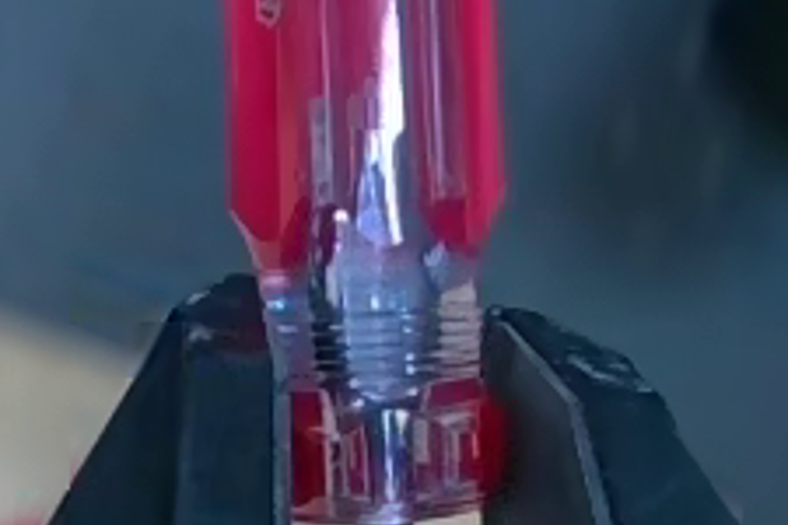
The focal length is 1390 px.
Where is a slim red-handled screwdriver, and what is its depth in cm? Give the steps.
Pixel: (358, 22)
Edge pixels: (232, 123), (495, 112)
Size in the image = sqrt((495 - 232)^2 + (123 - 112)^2) = 263 px
True size ≈ 2.2 cm
Depth = focal length * true size / size in the image = 1390 * 2.2 / 263 = 11.6 cm
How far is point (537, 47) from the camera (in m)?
0.31
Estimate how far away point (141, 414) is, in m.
0.10
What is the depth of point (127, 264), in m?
0.36
